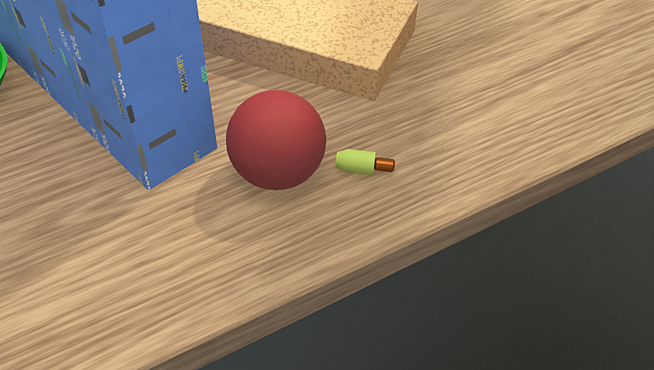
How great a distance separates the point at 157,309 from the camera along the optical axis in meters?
0.405

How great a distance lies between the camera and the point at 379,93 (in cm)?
53.2

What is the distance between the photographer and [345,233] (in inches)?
17.49

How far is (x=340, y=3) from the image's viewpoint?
1.829 ft

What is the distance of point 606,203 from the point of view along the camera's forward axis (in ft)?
5.560

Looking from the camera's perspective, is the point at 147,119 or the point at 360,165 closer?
the point at 147,119

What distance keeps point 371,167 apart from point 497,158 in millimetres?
94

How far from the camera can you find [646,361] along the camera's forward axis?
1.419m

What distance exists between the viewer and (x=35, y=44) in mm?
480

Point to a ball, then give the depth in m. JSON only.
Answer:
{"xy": [275, 139], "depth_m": 0.420}

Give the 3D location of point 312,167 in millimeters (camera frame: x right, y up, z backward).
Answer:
(-9, 11, -440)

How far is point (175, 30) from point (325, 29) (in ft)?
0.534

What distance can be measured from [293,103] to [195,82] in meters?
0.064

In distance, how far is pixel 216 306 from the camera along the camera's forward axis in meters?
0.407

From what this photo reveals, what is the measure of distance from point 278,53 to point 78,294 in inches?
9.14

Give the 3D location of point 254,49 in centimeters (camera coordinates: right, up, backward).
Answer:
(-5.6, 10.5, -53.8)

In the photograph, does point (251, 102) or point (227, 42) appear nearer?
point (251, 102)

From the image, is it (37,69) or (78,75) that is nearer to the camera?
(78,75)
